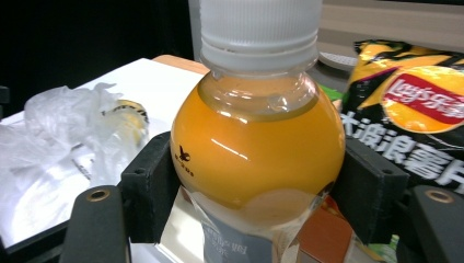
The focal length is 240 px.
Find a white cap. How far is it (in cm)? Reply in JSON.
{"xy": [259, 32], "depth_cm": 5.7}
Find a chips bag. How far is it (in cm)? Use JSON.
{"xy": [403, 110], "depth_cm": 19.5}
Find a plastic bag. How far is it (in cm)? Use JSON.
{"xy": [78, 139], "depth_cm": 37.8}
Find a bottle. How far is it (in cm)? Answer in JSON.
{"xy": [258, 137], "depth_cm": 6.4}
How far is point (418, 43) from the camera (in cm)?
113.0
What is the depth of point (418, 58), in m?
0.203
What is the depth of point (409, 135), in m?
0.189
